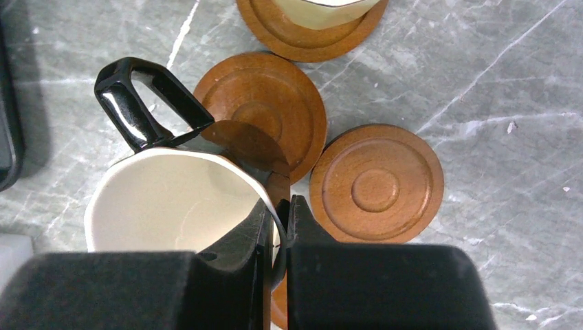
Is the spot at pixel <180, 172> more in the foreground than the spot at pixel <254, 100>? yes
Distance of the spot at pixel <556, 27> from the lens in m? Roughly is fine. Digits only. 0.22
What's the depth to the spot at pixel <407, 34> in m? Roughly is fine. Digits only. 0.22
